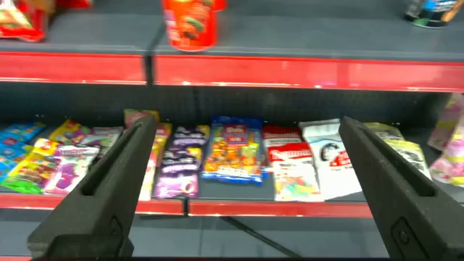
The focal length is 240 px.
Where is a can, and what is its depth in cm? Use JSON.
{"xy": [189, 14], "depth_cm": 28.5}
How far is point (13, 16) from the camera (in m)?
0.34
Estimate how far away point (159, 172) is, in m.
0.65
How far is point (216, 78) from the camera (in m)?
0.32
